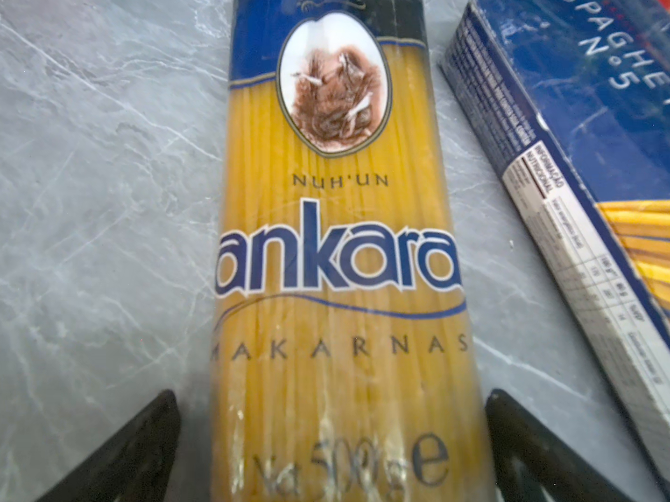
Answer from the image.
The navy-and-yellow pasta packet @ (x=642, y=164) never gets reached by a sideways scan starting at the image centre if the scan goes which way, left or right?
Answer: left
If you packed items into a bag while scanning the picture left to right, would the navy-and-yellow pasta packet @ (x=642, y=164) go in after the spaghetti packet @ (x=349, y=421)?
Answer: yes
